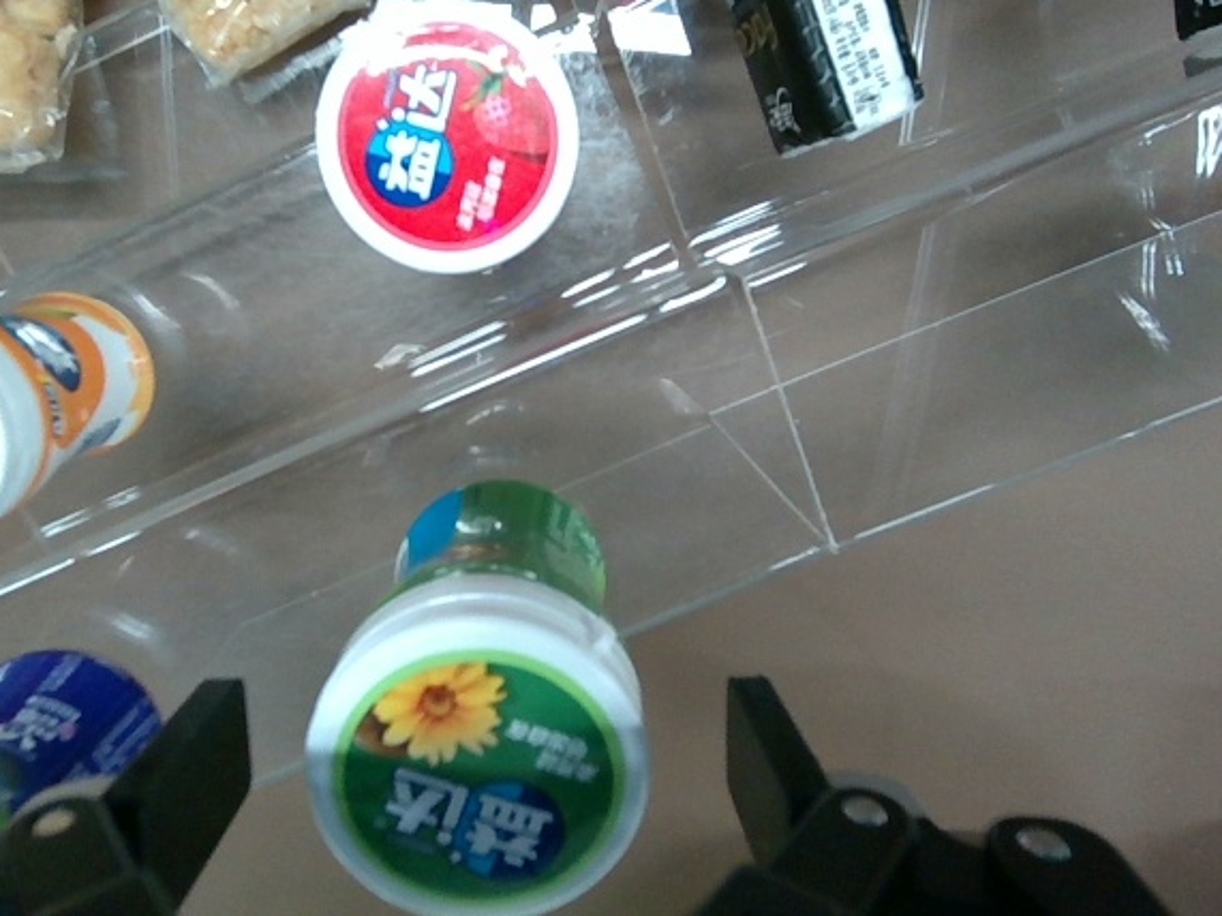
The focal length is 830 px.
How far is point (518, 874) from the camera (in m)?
0.131
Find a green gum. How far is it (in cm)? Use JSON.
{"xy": [480, 777], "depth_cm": 12.7}
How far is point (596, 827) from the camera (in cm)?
12.9
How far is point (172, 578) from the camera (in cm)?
21.1
